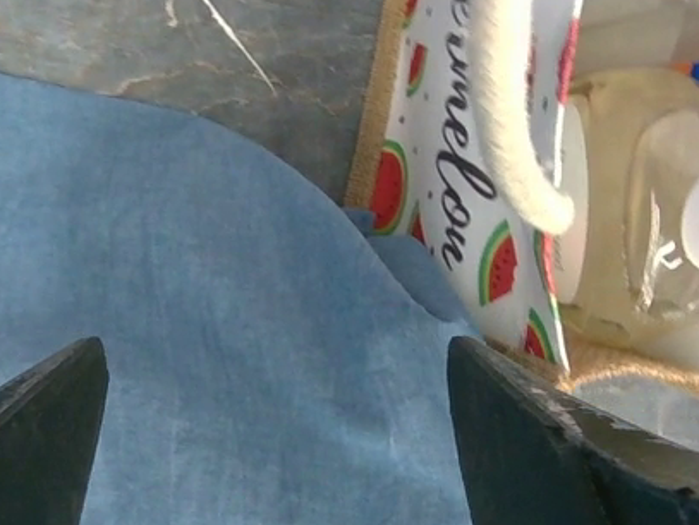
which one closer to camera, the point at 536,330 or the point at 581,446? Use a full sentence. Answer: From the camera's viewpoint, the closer of the point at 536,330 and the point at 581,446 is the point at 581,446.
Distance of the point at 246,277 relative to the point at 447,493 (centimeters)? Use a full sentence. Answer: The Euclidean distance from the point at 447,493 to the point at 246,277 measures 10.3 cm.
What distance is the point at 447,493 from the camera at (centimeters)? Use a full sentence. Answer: In this image, the depth of the point at 447,493 is roughly 20.7 cm.
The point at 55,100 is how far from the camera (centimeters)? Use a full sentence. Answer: The camera sees the point at 55,100 at a depth of 26.4 cm.
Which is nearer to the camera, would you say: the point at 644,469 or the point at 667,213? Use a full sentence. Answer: Of the point at 644,469 and the point at 667,213, the camera is closer to the point at 644,469.
